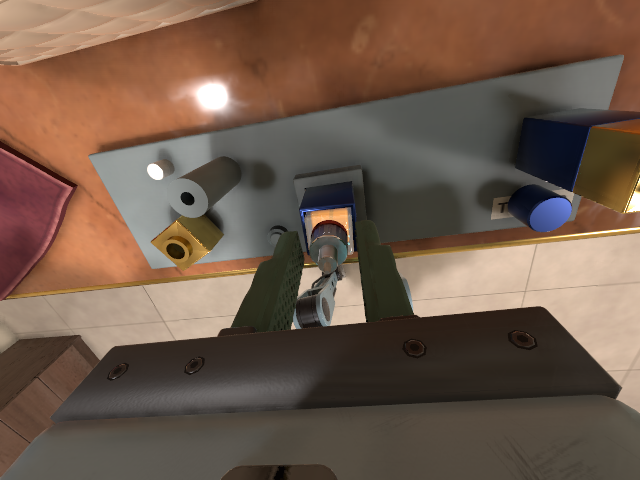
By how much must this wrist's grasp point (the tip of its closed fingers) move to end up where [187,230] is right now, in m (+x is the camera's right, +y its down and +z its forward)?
(-0.105, -0.008, 0.047)

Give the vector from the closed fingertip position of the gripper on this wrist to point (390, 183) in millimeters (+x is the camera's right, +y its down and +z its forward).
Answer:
(49, -44, 50)

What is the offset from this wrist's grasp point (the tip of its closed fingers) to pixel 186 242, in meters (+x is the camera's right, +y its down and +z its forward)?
(-0.106, 0.001, 0.049)

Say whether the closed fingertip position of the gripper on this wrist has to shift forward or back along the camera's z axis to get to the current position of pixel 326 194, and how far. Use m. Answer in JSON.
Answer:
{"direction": "forward", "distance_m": 0.022}

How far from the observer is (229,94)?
0.628ft

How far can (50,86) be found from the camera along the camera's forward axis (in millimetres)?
197

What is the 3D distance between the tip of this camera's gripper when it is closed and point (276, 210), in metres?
0.082

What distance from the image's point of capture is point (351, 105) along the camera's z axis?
0.590 ft

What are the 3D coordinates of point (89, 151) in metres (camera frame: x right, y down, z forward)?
(-0.189, -0.073, 0.219)

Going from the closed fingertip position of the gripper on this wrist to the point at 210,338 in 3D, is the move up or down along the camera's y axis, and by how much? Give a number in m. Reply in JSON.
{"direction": "down", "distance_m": 0.025}

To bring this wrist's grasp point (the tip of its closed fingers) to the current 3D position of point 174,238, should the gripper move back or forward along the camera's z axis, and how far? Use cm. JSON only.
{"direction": "forward", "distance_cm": 4.6}

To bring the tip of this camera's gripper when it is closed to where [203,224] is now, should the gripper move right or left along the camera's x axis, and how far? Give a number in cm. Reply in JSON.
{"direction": "left", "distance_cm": 10.0}

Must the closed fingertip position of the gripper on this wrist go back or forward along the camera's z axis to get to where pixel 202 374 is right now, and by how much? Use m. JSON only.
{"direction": "back", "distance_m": 0.092}

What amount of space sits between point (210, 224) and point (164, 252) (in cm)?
4.1

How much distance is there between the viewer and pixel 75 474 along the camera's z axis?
4.6 centimetres

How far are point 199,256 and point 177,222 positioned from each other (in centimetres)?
3.1

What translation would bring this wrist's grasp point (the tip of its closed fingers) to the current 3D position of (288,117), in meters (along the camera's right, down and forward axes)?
(-0.027, -0.086, 0.033)

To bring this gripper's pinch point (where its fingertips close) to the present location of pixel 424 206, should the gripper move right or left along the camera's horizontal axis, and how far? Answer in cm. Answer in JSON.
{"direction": "right", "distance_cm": 7.7}

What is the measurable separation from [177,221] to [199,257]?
0.033 meters

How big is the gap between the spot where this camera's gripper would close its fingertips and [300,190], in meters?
0.060
